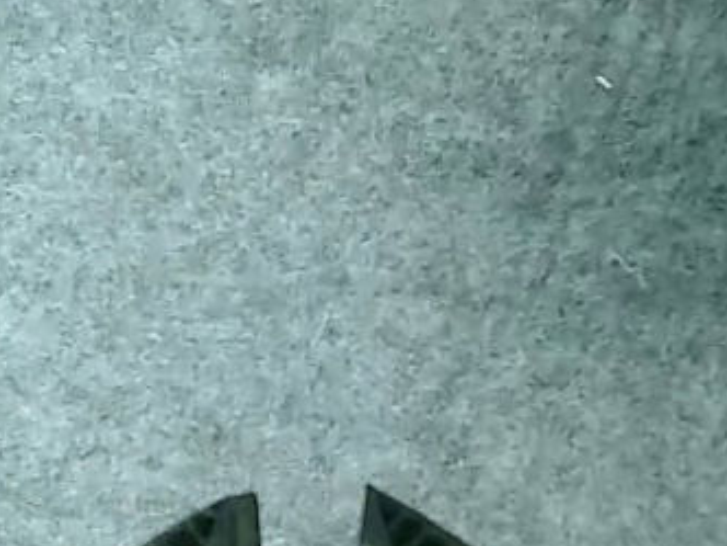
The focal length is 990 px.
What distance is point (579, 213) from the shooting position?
207mm

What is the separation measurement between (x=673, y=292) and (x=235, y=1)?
0.108 meters

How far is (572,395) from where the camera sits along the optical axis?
0.212 metres

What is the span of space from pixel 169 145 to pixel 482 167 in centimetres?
6.6

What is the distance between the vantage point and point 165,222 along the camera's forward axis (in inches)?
8.44

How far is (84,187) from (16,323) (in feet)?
0.115

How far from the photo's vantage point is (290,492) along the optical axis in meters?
0.219

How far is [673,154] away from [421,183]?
50 millimetres

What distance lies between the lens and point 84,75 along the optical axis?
211mm

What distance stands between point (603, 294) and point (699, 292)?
0.75 inches

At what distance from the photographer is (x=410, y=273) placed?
212 millimetres

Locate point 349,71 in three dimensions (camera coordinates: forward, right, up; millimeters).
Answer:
(207, -3, 41)

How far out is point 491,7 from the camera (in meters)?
0.204

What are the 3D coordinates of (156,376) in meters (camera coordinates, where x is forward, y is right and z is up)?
(0.219, -0.047, -0.023)

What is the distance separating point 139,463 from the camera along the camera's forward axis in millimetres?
222

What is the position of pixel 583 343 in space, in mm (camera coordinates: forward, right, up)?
(210, 46, -15)

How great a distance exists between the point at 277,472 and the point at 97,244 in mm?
64

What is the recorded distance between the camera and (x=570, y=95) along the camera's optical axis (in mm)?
205
